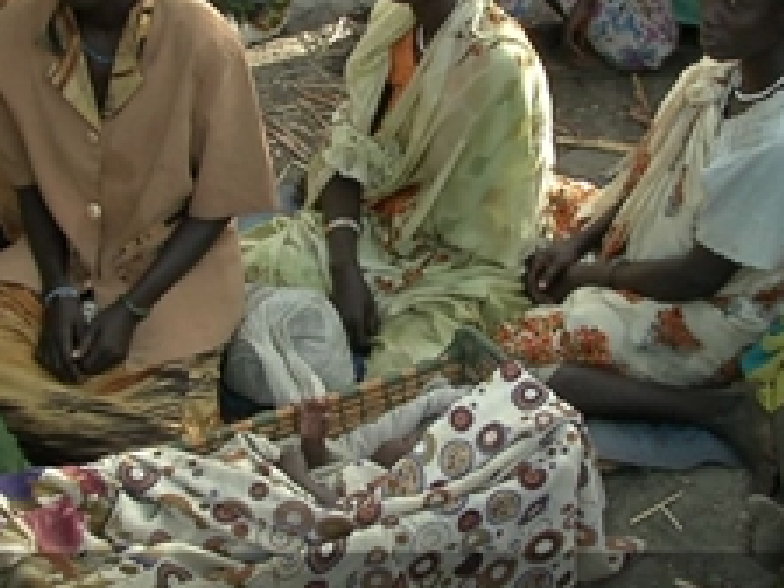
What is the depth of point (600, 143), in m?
5.031
